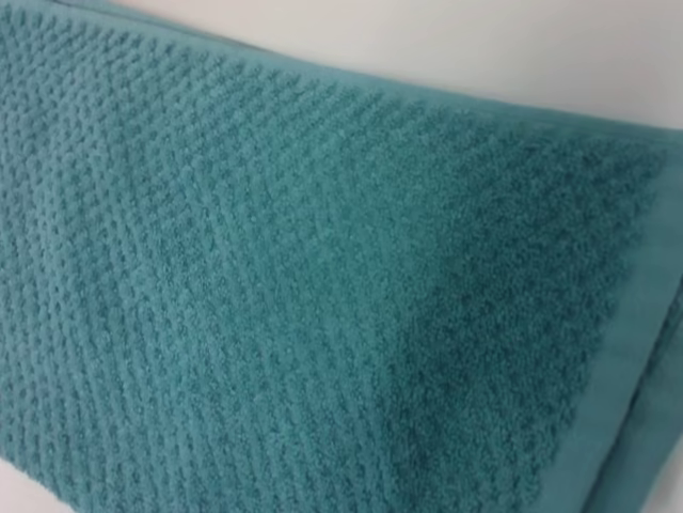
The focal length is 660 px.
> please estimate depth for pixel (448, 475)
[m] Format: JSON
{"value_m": 0.207}
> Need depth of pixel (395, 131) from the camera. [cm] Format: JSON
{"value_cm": 22.2}
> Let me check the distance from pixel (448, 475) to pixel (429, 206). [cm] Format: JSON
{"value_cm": 8.5}
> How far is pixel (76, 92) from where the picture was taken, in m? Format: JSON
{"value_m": 0.271}
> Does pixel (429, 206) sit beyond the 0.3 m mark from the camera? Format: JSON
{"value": false}
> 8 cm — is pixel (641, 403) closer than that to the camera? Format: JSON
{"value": false}
